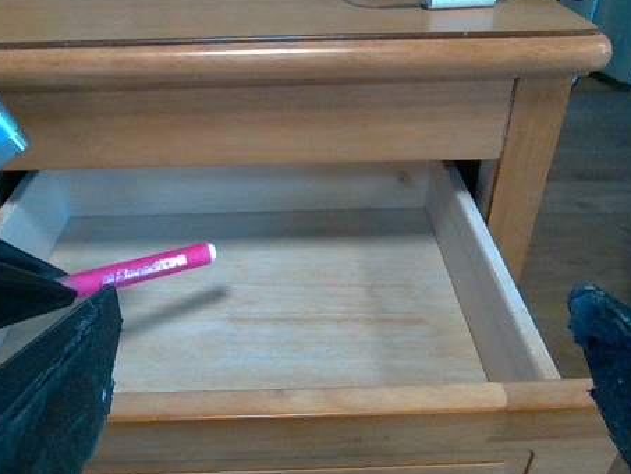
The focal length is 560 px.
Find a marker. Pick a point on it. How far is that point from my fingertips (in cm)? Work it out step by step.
Where the fingertips would meet: at (337, 300), depth ≈ 10.0 cm
Marker: at (141, 271), depth ≈ 35.1 cm
Ahead = object depth − fingertip depth = 35.1 − 10.0 = 25.1 cm
Right of the fingertips ≈ -10.4 cm
Down from the fingertips ≈ 3.8 cm
Distance = √(ahead² + right² + down²) = √(25.1² + (-10.4)² + 3.8²) = 27.4 cm
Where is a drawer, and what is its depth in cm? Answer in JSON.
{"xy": [266, 399], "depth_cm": 23.1}
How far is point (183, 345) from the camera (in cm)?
38.8
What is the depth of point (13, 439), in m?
0.070
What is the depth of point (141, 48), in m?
0.329
